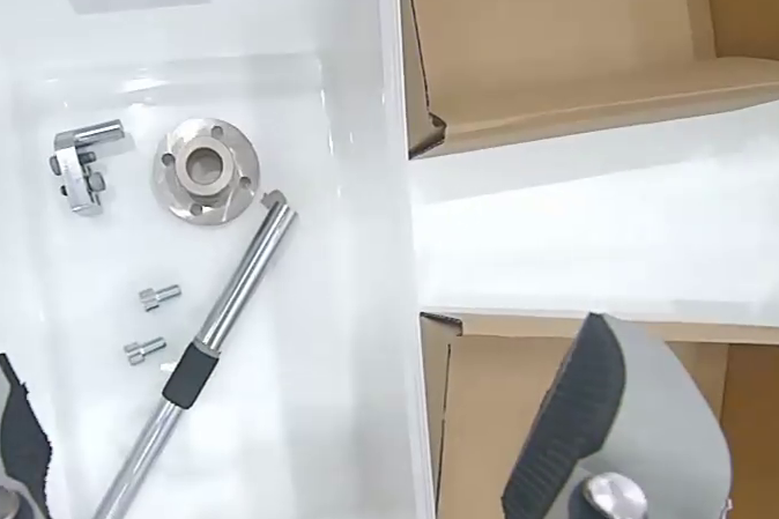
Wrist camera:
Question: Does the round metal flange at pixel (206,172) measure less than 3 centimetres from side to side?
A. No B. Yes
Answer: A

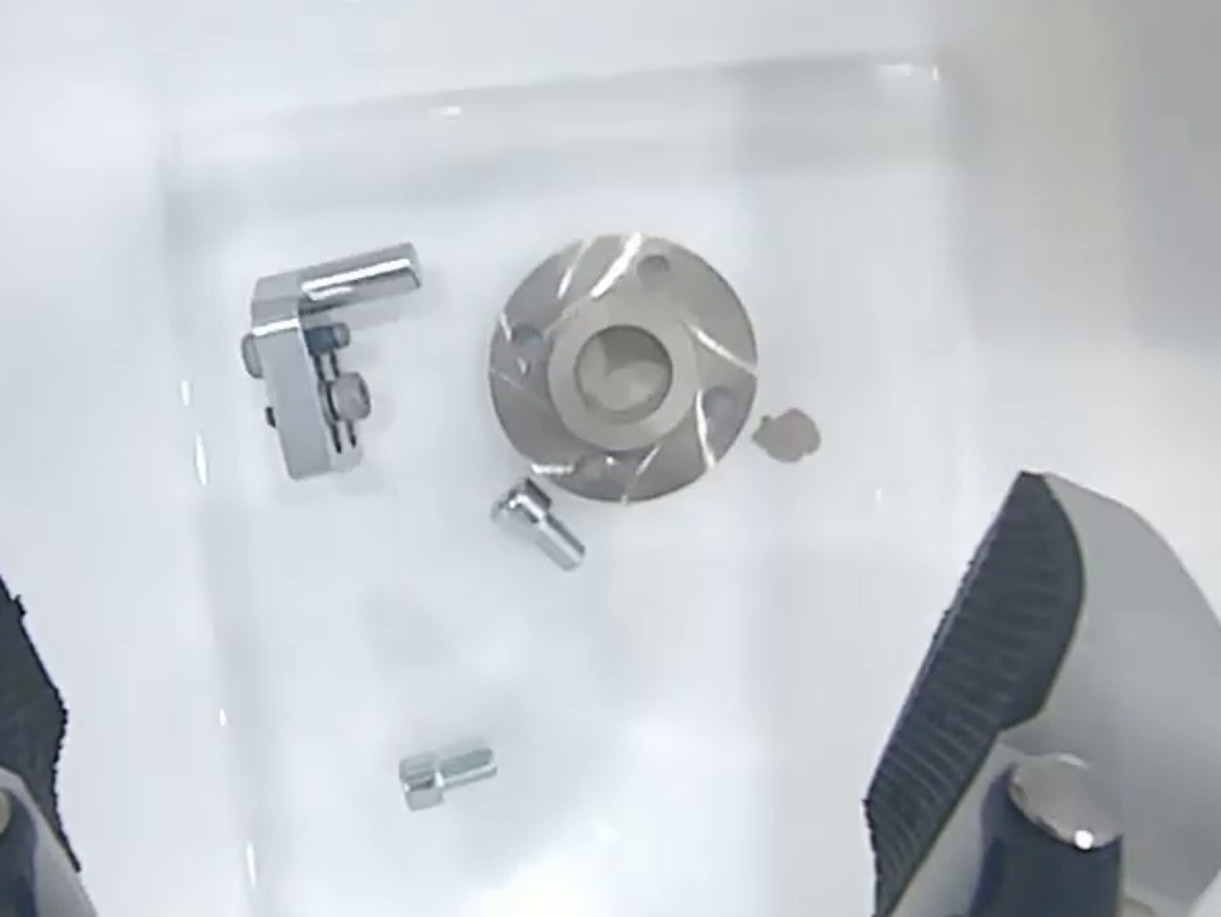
Question: Does the metal disc at pixel (621,352) measure less than 2.7 centimetres from side to side?
A. No B. Yes
Answer: A

